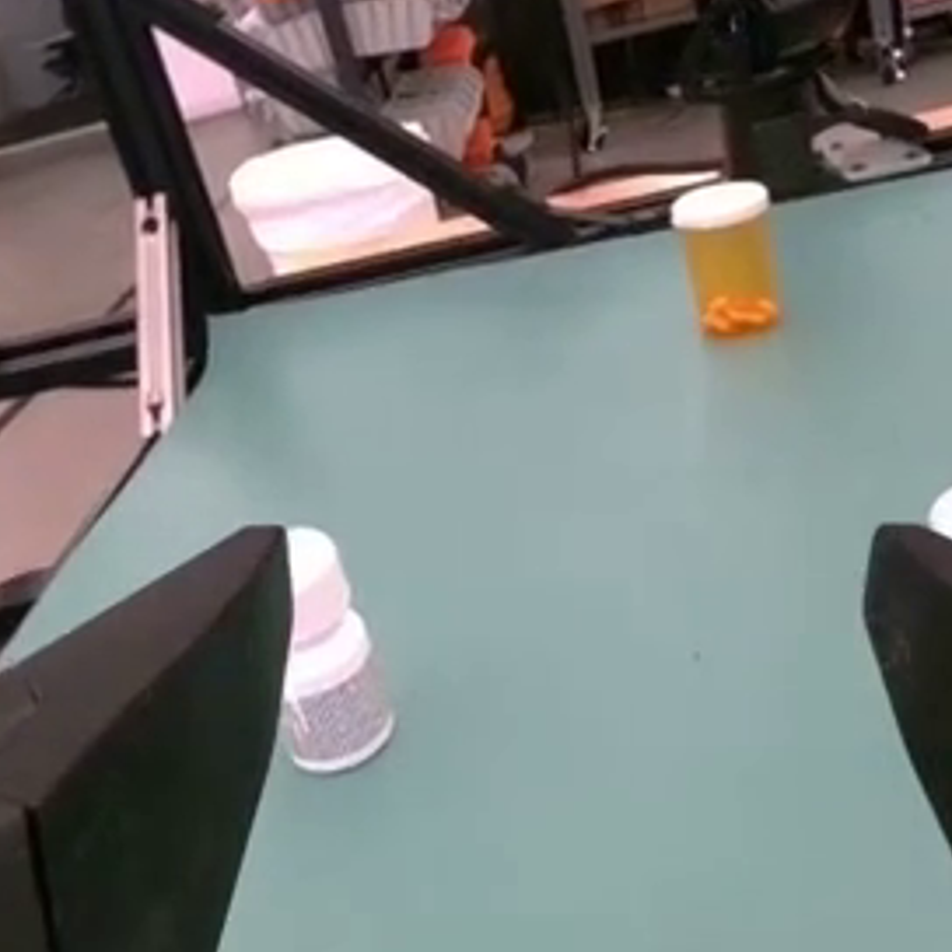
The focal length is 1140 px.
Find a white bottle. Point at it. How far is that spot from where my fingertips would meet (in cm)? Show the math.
Where the fingertips would meet: pixel (578, 566), depth ≈ 10.9 cm
White bottle: pixel (334, 684), depth ≈ 32.7 cm
Ahead = object depth - fingertip depth = 32.7 - 10.9 = 21.8 cm
Right of the fingertips ≈ -4.9 cm
Down from the fingertips ≈ 7.1 cm
Straight-line distance = √(ahead² + right² + down²) = √(21.8² + (-4.9)² + 7.1²) = 23.4 cm
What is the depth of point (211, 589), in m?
0.09
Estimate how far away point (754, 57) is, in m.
0.63
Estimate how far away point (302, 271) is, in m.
0.75
